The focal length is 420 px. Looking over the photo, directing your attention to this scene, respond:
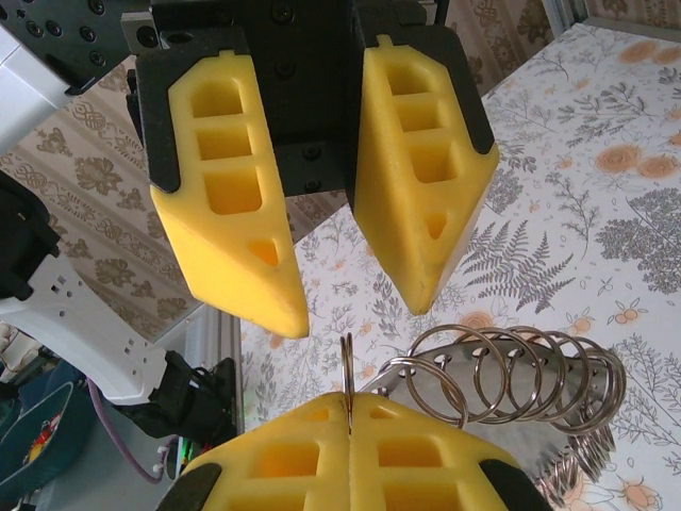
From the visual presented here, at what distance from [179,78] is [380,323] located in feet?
1.442

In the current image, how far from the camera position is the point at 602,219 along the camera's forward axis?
0.409 meters

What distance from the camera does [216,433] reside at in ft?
1.782

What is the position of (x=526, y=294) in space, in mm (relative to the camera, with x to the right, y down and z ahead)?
(182, 39, 413)

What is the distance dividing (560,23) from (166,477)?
0.912 meters

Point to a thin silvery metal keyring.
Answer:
(348,363)

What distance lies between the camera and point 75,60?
185 mm

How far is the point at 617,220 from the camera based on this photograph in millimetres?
398

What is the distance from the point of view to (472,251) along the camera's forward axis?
1.593 feet

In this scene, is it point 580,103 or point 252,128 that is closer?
point 252,128

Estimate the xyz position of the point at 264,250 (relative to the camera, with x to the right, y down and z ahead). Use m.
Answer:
(-0.016, -0.001, 0.083)

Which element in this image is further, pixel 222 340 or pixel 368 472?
pixel 222 340

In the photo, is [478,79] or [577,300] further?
[478,79]

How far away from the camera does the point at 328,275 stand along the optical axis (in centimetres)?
63.0

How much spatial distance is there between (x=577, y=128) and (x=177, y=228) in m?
0.544

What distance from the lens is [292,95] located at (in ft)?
0.422

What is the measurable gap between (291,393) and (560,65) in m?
0.589

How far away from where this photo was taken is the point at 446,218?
0.297 feet
